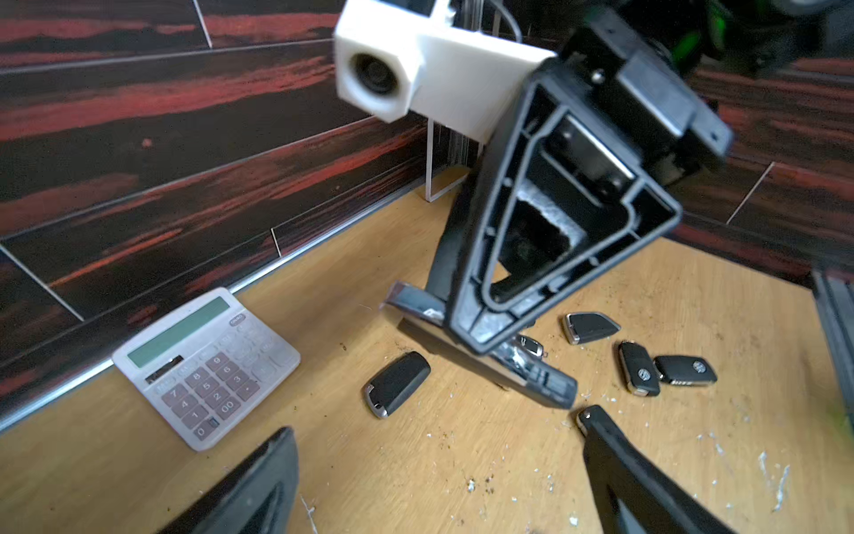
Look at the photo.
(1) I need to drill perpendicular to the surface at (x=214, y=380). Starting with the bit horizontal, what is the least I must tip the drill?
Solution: 84 deg
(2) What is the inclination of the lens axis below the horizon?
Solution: 42 deg
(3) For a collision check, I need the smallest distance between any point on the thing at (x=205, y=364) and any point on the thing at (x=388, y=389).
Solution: 8.5 cm
